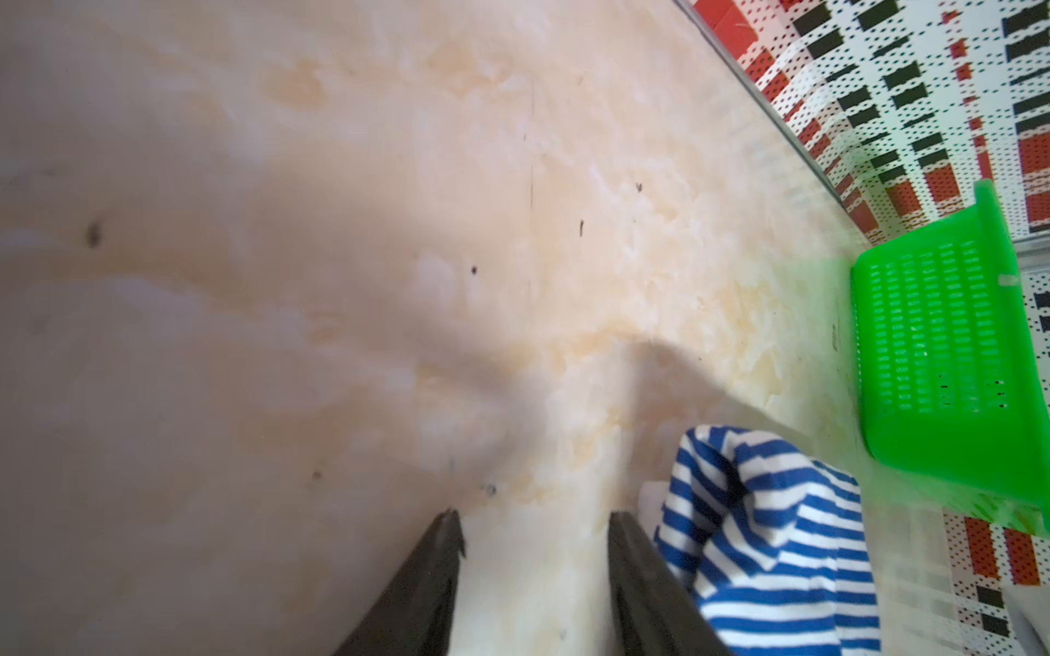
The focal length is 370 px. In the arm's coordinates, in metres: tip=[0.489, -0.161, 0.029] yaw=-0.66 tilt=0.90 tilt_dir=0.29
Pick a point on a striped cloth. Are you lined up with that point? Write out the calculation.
Striped cloth: pixel (760, 531)
Where the gripper would land if lowered vertically: (494, 523)
Offset right in the picture ≈ 0.076 m
Offset up in the picture ≈ -0.007 m
Picture right, in the arm's axes = (cos(yaw), sin(yaw)) = (cos(-0.66), sin(-0.66)) = (0.790, -0.613)
Picture up, in the arm's axes = (-sin(yaw), cos(yaw)) = (0.613, 0.790)
Move = offset right × picture right + offset up × picture up = 0.076 × (0.790, -0.613) + (-0.007) × (0.613, 0.790) = (0.056, -0.052) m
Goal = tip + move = (0.489, -0.161) + (0.056, -0.052) = (0.545, -0.213) m
Length of the move = √(0.056² + (-0.052)²) = 0.076 m
Lined up (within 0.02 m)? 0.076 ≥ 0.02, so no
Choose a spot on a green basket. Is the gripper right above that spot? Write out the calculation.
Green basket: pixel (953, 406)
Where the gripper would land if lowered vertically: (494, 523)
Offset right in the picture ≈ 0.356 m
Offset up in the picture ≈ 0.032 m
Picture right, in the arm's axes = (cos(yaw), sin(yaw)) = (cos(-0.66), sin(-0.66)) = (0.790, -0.613)
Picture up, in the arm's axes = (-sin(yaw), cos(yaw)) = (0.613, 0.790)
Move = offset right × picture right + offset up × picture up = 0.356 × (0.790, -0.613) + 0.032 × (0.613, 0.790) = (0.301, -0.193) m
Goal = tip + move = (0.489, -0.161) + (0.301, -0.193) = (0.790, -0.354) m
Length of the move = √(0.301² + (-0.193)²) = 0.358 m
Lined up (within 0.02 m)? 0.358 ≥ 0.02, so no
